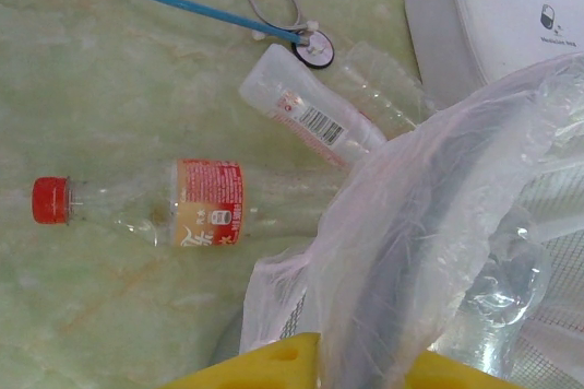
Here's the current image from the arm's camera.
To land on the stethoscope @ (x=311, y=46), should the red label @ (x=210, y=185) move up or down on screen? Answer in JSON.
Answer: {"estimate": "up"}
Taking the red label as the fixed target, in which direction, right or left, must the stethoscope travel within the frame? Answer in JSON.
Answer: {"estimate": "left"}
If the gripper picked up the stethoscope, would it bring it closer to the camera or farther from the camera to place it at the red label? Answer in JSON.
Answer: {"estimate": "closer"}
Is the 80 mm finger gap wide enough to fit the red label? Answer in JSON.
Answer: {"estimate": true}
